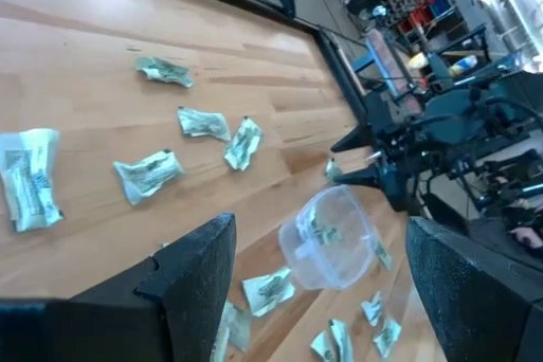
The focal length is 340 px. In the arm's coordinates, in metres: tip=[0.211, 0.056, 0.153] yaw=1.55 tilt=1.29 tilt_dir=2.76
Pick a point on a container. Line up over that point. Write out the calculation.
Container: at (328, 236)
Going straight down, the gripper lands at: (82, 343)
Offset right in the picture ≈ 0.217 m
Offset up in the picture ≈ 0.170 m
Picture right, in the arm's axes = (cos(yaw), sin(yaw)) = (cos(1.55), sin(1.55)) = (0.021, 1.000)
Picture up, in the arm's axes = (-sin(yaw), cos(yaw)) = (-1.000, 0.021)
Move = offset right × picture right + offset up × picture up = 0.217 × (0.021, 1.000) + 0.170 × (-1.000, 0.021) = (-0.165, 0.221) m
New position = tip + move = (0.211, 0.056) + (-0.165, 0.221) = (0.046, 0.277) m
Length of the move = √((-0.165)² + 0.221²) = 0.276 m
Lined up to begin with (within 0.02 m)? 0.276 ≥ 0.02, so no
